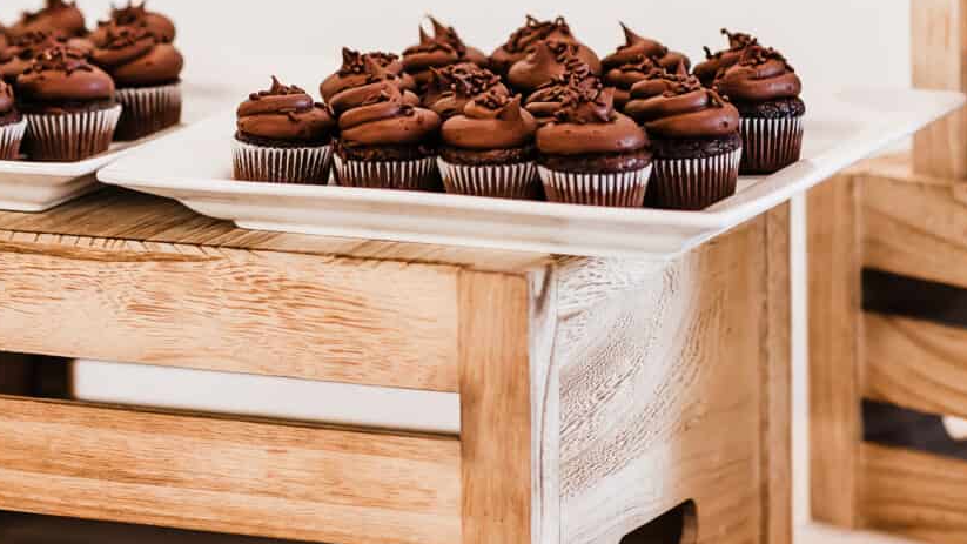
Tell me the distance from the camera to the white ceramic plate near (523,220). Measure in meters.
2.04 meters
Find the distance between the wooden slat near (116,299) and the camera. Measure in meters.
2.11 meters
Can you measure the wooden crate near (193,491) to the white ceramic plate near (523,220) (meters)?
0.22 meters
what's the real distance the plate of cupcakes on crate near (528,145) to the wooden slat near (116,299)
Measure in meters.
0.22 meters
